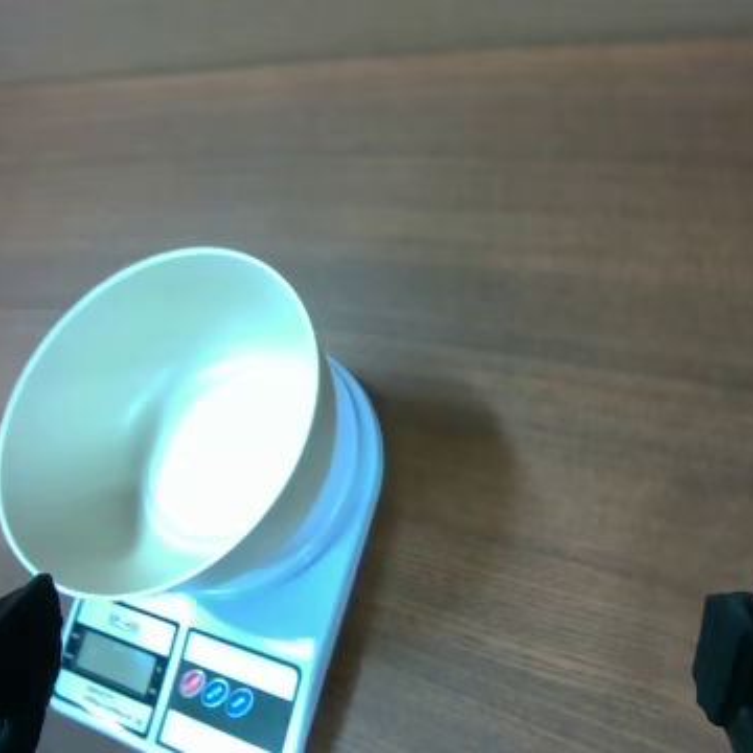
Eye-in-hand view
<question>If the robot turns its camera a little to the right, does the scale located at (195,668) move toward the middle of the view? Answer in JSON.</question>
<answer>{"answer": "no"}</answer>
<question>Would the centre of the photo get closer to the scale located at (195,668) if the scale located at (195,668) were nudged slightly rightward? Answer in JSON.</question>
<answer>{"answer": "yes"}</answer>
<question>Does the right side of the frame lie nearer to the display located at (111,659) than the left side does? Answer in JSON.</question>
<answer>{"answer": "no"}</answer>
